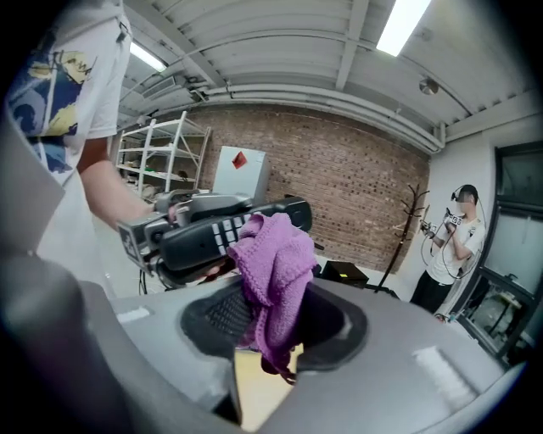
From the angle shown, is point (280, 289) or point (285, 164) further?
point (285, 164)

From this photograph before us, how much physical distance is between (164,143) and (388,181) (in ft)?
14.385

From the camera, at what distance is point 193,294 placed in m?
0.062

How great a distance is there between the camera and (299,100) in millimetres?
1429

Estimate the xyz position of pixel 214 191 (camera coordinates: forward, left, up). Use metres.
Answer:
(1.391, 0.704, 0.286)

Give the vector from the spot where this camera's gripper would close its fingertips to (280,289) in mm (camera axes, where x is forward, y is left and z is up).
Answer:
(-32, -11, 6)

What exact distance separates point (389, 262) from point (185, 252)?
2.696 m

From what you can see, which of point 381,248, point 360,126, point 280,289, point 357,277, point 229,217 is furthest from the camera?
point 381,248

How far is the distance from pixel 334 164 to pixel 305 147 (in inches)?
19.66

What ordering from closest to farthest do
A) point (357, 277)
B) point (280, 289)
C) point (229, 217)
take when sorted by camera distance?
1. point (280, 289)
2. point (229, 217)
3. point (357, 277)

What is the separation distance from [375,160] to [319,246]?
59.57 inches

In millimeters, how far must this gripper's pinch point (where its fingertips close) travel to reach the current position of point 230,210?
79

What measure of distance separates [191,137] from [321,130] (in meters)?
2.337

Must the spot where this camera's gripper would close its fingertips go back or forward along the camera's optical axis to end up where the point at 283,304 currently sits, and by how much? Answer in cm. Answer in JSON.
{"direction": "back", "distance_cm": 3.5}

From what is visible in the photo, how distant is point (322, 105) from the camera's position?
1397 millimetres

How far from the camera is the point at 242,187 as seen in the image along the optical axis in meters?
1.340

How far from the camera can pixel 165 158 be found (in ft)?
6.978

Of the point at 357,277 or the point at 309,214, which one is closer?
the point at 309,214

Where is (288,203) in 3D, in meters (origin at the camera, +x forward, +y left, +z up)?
(0.146, -0.016, 0.015)

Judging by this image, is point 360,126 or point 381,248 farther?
point 381,248

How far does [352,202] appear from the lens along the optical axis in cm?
168.5

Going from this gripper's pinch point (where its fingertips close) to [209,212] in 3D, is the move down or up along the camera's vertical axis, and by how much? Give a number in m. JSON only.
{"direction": "up", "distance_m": 0.057}

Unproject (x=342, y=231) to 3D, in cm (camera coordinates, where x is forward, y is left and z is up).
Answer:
(178.0, -101.2, -24.2)

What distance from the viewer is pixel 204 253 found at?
0.117 metres

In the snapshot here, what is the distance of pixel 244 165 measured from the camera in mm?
1292

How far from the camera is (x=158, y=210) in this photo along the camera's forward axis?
0.456ft

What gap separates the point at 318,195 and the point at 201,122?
2541 millimetres
